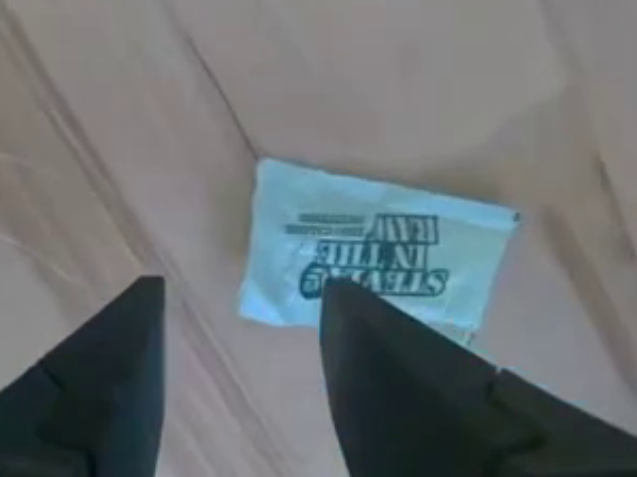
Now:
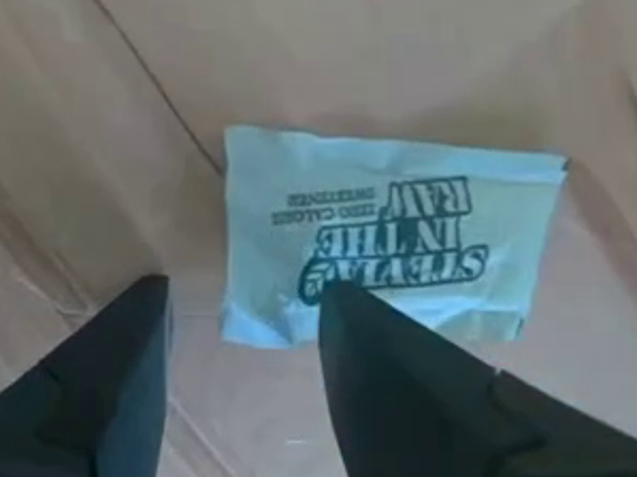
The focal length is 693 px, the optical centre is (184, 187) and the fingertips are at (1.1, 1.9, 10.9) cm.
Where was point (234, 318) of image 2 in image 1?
[249, 300]
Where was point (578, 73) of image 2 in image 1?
[549, 146]
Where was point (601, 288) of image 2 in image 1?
[566, 309]
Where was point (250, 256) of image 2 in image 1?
[265, 255]
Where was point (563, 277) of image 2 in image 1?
[520, 302]
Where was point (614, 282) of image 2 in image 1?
[577, 305]
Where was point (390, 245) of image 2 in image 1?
[372, 261]
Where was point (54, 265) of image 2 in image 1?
[149, 241]
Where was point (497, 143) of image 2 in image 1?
[466, 194]
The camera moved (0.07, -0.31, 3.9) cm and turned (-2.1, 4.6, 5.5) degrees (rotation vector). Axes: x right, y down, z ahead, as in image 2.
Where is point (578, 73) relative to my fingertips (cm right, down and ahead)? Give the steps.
Match in image 1: (549, 146)
Lens distortion: small
Corrected for the turn = (549, 146) rotated by (2.1, -4.6, -5.5) degrees = (475, 91)
Shift in x = 475 − 578 = -103 px
Pixels from centre = 475 − 184 = 291 px
Depth = (focal length × move right − pixels from centre × move ahead) / shift = (693 × 0.07 − 291 × 3.9) / (-103) = (48.51 − 1134.9) / (-103) = -1086.39 / (-103) = 10.5 cm
Right of the camera = (x − centre x) × depth / focal length = (578 − 184) × 10.5 / 693 = 6.0 cm
Down from the camera = (y − centre y) × depth / focal length = (73 − 187) × 10.5 / 693 = -1.7 cm
Offset = (right, down, depth) − fingertips = (6.0, -1.7, 10.5) − (1.1, 1.9, 10.9) = (4.9, -3.6, -0.4) cm
If I closed now, would that point be between the fingertips? no
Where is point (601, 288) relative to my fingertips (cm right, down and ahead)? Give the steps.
Match in image 1: (566, 309)
Lens distortion: small
Corrected for the turn = (566, 309) rotated by (2.1, -4.6, -5.5) degrees = (503, 246)
Shift in x = 503 − 601 = -98 px
Pixels from centre = 503 − 184 = 319 px
Depth = (focal length × move right − pixels from centre × move ahead) / shift = (693 × 0.07 − 319 × 3.9) / (-98) = (48.51 − 1244.1) / (-98) = -1195.59 / (-98) = 12.2 cm
Right of the camera = (x − centre x) × depth / focal length = (601 − 184) × 12.2 / 693 = 7.3 cm
Down from the camera = (y − centre y) × depth / focal length = (288 − 187) × 12.2 / 693 = 1.8 cm
Offset = (right, down, depth) − fingertips = (7.3, 1.8, 12.2) − (1.1, 1.9, 10.9) = (6.2, -0.1, 1.3) cm
If I closed now, would that point be between the fingertips? no
